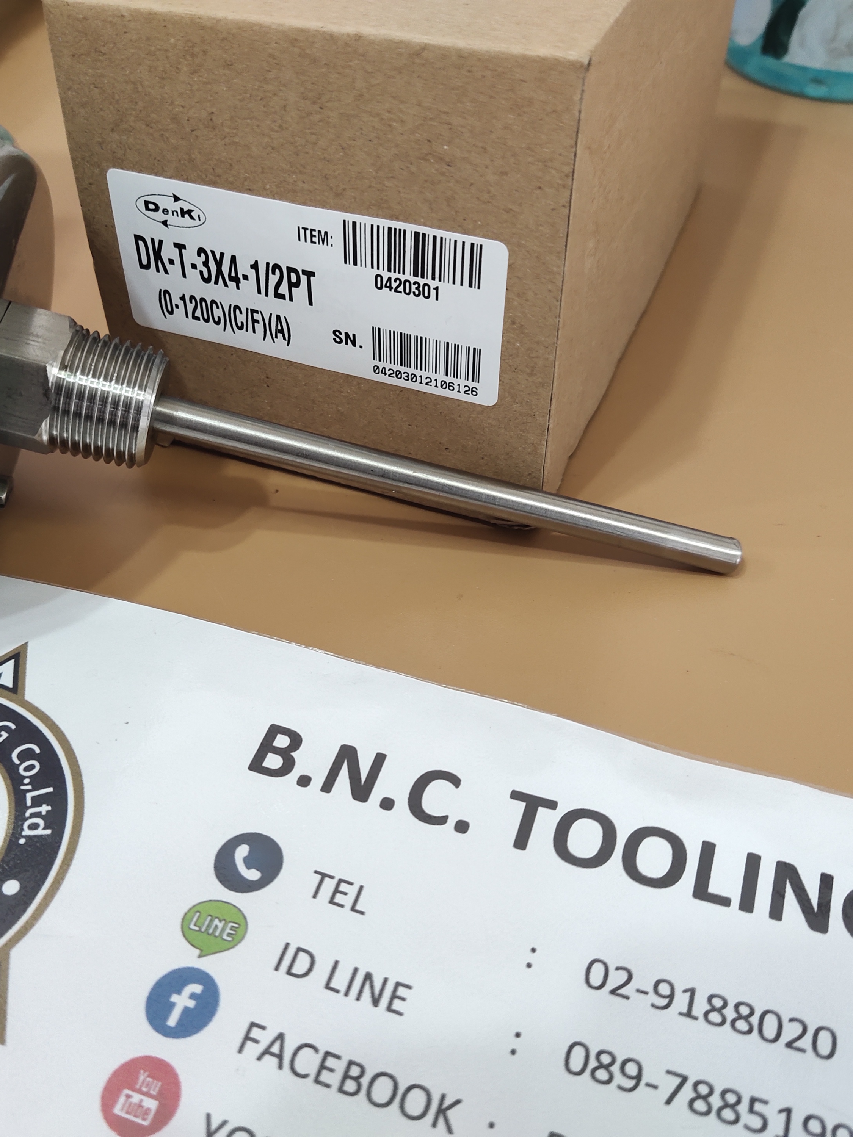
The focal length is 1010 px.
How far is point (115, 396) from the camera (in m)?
0.160
